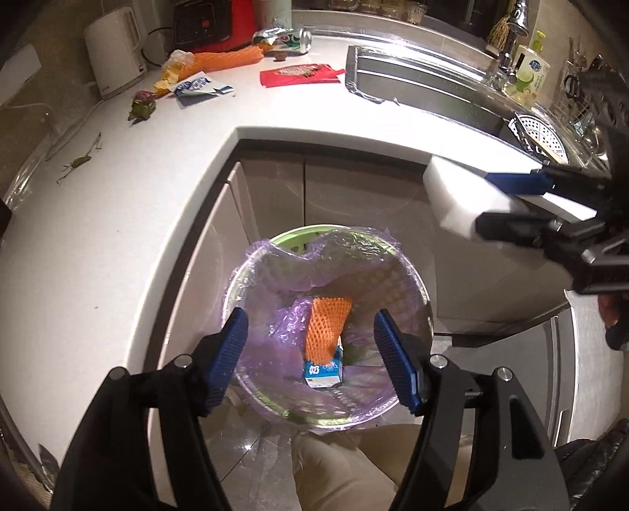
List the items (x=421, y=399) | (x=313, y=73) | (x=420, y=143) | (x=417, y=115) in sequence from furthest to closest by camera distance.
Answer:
1. (x=313, y=73)
2. (x=417, y=115)
3. (x=420, y=143)
4. (x=421, y=399)

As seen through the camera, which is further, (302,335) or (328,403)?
(302,335)

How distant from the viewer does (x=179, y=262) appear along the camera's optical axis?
0.183 meters

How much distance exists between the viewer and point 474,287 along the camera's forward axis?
464 mm

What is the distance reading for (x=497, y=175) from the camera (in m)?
0.135

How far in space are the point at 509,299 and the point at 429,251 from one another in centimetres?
40.4

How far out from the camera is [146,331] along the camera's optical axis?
129mm

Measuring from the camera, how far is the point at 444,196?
0.406ft

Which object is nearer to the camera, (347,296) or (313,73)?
(313,73)

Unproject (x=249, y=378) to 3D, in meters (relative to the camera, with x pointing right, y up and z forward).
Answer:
(-0.069, -0.138, 0.241)

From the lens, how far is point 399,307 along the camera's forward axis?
0.333 metres

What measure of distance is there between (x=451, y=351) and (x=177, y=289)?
3.699 feet

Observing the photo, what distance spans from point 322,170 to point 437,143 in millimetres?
136

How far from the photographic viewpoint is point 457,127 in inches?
9.38

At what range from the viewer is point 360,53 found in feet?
1.468

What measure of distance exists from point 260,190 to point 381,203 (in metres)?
0.160

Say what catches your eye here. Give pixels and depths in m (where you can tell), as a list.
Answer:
- purple bag [275, 260]: 0.322 m
- orange foam net [328, 328]
- white L-shaped counter [118, 236]: 0.151 m
- trash bin [423, 299]: 0.295 m
- small blue-and-white carton [320, 374]: 0.402 m

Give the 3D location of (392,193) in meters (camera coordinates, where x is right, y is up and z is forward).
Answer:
(0.101, 0.076, 0.280)
